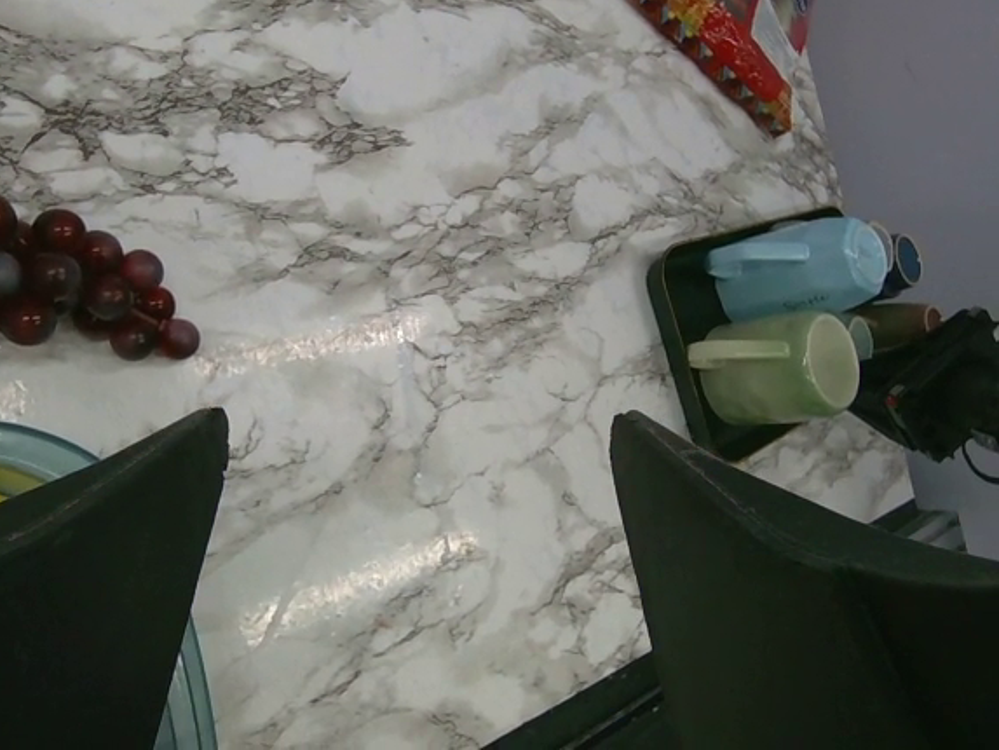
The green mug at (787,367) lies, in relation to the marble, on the right side of it in the image.
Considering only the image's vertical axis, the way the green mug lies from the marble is down.
